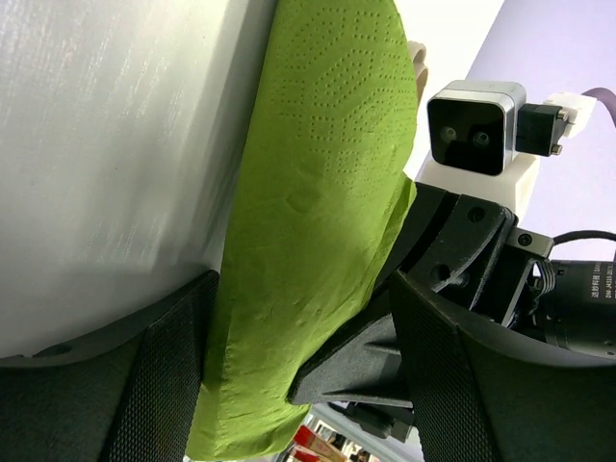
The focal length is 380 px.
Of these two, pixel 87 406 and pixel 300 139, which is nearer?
pixel 87 406

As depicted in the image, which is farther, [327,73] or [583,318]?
[583,318]

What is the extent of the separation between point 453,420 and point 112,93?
101 millimetres

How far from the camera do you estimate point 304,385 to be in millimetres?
135

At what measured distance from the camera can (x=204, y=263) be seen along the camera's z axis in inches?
5.39

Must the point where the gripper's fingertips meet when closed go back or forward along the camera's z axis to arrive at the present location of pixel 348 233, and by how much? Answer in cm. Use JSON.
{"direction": "back", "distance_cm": 3.2}

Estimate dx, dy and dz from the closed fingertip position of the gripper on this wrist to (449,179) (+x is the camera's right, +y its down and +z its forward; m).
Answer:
(0.082, -0.048, 0.062)

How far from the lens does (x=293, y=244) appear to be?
110mm

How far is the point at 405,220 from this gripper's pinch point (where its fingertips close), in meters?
0.066

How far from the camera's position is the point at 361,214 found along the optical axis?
0.117m

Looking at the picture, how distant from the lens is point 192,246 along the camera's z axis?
12.4 centimetres

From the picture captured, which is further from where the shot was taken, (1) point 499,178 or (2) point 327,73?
(1) point 499,178

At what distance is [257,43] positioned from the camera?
10.5cm

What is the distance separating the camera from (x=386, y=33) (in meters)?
0.097

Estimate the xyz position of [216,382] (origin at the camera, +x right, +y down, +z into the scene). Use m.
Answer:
(-0.030, 0.048, 0.120)

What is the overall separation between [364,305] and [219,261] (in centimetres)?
6.0

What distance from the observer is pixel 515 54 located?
2.240 feet

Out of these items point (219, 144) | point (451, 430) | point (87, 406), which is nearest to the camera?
point (87, 406)

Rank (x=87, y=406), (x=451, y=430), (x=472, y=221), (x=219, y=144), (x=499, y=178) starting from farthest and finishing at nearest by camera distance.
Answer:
1. (x=499, y=178)
2. (x=472, y=221)
3. (x=219, y=144)
4. (x=451, y=430)
5. (x=87, y=406)

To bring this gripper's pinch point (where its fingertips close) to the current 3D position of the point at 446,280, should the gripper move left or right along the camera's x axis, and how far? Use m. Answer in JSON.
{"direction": "right", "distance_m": 0.062}

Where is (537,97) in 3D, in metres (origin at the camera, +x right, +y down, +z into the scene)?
(0.414, -0.245, 0.676)

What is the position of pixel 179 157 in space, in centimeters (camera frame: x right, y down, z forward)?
(-3.4, -2.0, 9.9)

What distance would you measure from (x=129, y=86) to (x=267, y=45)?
0.048m

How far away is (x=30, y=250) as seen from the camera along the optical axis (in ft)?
0.240

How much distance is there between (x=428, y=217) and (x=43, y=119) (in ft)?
0.511

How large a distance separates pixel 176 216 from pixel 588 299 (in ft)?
0.730

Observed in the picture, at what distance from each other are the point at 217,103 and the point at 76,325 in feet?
0.222
